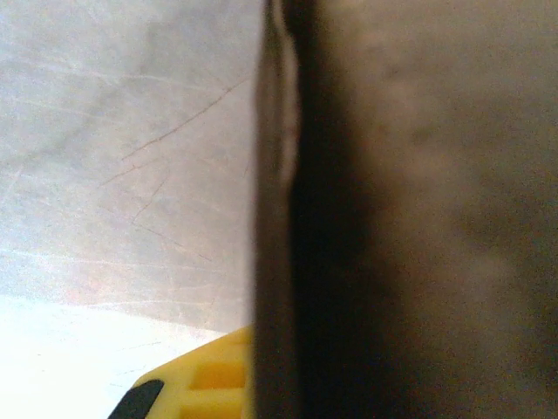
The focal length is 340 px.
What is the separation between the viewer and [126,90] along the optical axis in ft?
0.24

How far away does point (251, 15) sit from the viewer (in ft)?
0.22

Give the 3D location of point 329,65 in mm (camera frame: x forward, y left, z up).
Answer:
(74, -12, 32)

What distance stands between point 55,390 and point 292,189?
144 millimetres

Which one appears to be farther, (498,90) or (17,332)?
(17,332)

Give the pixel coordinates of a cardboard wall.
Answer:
(392,219)

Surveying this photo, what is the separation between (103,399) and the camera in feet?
0.53

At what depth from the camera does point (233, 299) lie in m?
0.12

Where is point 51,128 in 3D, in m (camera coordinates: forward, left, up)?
(0.076, 0.050, 0.018)

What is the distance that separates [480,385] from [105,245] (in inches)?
5.76

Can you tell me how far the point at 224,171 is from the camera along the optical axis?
0.09 m

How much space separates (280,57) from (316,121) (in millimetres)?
18

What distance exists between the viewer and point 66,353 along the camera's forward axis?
0.13 m

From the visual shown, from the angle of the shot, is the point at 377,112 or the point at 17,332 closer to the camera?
the point at 377,112

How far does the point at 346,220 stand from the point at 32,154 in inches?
3.28

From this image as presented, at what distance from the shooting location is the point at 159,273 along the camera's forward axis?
0.361 ft

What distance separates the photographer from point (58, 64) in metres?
0.07
